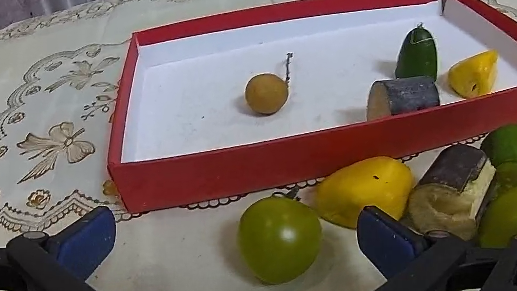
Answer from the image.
Pulled directly away from the camera, would the green round fruit at <279, 232> lead the way ahead of the yellow fruit at <472, 78>? no
Which side of the green round fruit at <279, 232>, right or left from the camera's view, can a gripper come in from sideways with no risk of bumping the yellow fruit at <472, 78>? left
Suppose the lens is sharp at the distance of the yellow fruit at <472, 78>. Is the green round fruit at <279, 232> blurry from being behind the focus or in front of the focus? in front of the focus
